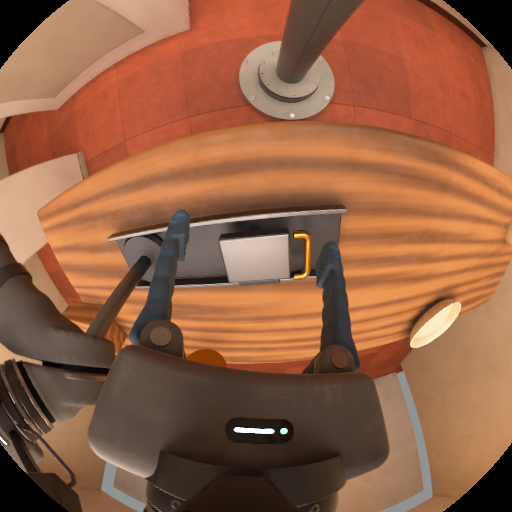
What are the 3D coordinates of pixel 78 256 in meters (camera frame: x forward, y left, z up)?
(0.347, 0.465, -0.001)

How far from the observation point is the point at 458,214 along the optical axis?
254mm

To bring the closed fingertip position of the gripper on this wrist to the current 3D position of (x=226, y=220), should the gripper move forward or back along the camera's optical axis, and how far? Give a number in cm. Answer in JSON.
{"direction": "forward", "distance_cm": 8.8}

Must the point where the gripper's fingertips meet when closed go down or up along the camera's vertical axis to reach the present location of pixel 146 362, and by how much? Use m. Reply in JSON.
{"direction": "down", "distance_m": 0.048}

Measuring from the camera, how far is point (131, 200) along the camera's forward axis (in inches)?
10.85

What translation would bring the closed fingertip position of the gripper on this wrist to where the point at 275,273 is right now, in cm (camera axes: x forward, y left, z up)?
(11.2, -2.9, -4.2)

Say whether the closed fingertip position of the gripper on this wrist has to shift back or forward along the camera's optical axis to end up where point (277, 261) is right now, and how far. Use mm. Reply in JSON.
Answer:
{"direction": "forward", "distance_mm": 100}

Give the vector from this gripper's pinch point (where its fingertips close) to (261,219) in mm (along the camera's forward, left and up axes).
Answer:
(110, -8, 40)

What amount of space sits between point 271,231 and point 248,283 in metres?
0.093

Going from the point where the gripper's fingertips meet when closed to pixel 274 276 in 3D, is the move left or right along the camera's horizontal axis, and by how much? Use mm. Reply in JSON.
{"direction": "right", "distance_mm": 28}

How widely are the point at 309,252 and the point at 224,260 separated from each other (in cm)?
12.3

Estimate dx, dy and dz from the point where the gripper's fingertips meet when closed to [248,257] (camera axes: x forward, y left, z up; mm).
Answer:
(97, 11, -18)

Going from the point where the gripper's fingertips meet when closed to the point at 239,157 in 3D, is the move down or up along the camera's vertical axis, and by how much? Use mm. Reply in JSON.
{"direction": "up", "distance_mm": 122}

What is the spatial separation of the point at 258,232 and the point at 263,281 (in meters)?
0.080

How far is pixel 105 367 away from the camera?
10.5 centimetres

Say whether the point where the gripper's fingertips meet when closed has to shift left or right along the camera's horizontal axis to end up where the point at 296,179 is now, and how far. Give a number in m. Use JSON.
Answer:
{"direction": "right", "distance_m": 0.058}

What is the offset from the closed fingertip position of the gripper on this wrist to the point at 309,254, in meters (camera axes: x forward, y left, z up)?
(0.087, -0.075, -0.014)

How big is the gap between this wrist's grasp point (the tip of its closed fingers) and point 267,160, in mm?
137

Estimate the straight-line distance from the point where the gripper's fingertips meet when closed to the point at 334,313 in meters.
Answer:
0.100

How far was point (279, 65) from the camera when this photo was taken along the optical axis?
20.79 inches
